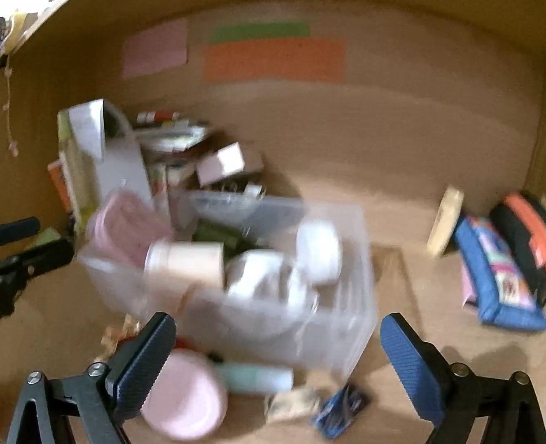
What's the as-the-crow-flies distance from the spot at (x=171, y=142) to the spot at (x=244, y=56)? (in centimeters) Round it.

roughly 16 cm

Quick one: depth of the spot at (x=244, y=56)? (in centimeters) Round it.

roughly 31 cm

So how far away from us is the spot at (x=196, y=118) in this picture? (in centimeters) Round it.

roughly 38 cm

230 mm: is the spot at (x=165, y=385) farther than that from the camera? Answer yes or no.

no

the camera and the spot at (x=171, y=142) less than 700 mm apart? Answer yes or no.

yes

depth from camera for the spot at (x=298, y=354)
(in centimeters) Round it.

roughly 17 cm

